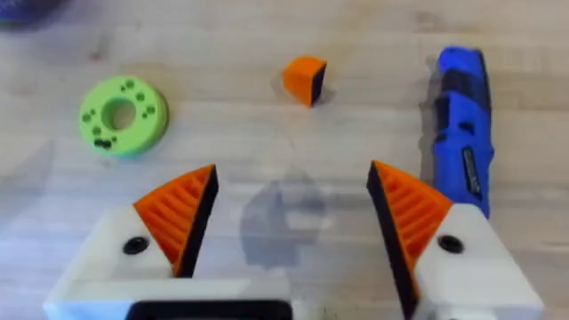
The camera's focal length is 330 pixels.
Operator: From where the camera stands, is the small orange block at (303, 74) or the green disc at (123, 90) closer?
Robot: Measured from the camera, the closer of the small orange block at (303, 74) and the green disc at (123, 90) is the small orange block.
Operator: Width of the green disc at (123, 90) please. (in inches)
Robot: From the image, the width of the green disc at (123, 90) is estimated at 3.6 inches.
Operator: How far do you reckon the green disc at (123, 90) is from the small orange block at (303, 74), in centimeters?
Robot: The direct distance between the green disc at (123, 90) and the small orange block at (303, 74) works out to 20.4 centimeters.
